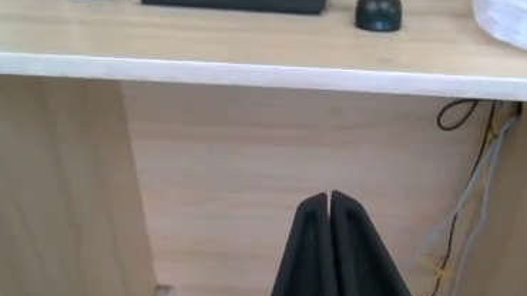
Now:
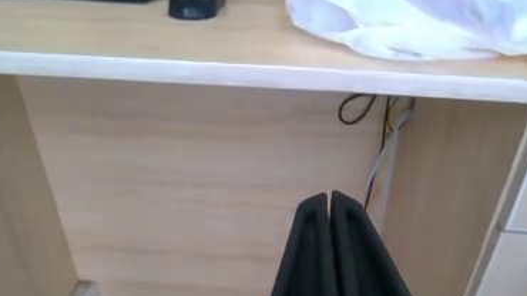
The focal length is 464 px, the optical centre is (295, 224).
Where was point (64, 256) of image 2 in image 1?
[147, 261]
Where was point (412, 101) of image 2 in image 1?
[520, 107]
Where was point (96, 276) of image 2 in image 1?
[174, 281]
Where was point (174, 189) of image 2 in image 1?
[265, 194]
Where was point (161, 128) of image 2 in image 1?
[261, 134]
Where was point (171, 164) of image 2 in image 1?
[266, 169]
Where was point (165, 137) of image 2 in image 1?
[265, 142]
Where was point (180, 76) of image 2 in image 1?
[441, 90]
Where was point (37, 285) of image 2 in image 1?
[129, 290]
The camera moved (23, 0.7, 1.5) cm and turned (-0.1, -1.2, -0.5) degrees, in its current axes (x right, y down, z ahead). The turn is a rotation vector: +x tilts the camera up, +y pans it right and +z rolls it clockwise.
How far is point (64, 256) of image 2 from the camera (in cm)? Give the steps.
Match in image 1: (147, 261)
Lens distortion: small
Corrected for the turn = (147, 261) rotated by (0.1, 1.2, 0.5) degrees = (157, 259)
Shift in x = 157 - 64 = 93 px
Pixels from centre = 157 - 295 = -138 px
Depth = (focal length * move right - pixels from centre * move ahead) / shift = (464 * 23 - (-138) * 1.5) / 93 = (10672 - (-207)) / 93 = 10879 / 93 = 117.0 cm
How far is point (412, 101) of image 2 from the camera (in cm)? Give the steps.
Match in image 1: (520, 107)
Lens distortion: small
Corrected for the turn = (520, 107) rotated by (0.1, 1.2, 0.5) degrees = (533, 107)
Shift in x = 533 - 412 = 121 px
Pixels from centre = 533 - 295 = 238 px
Depth = (focal length * move right - pixels from centre * move ahead) / shift = (464 * 23 - 238 * 1.5) / 121 = (10672 - 357) / 121 = 10315 / 121 = 85.2 cm
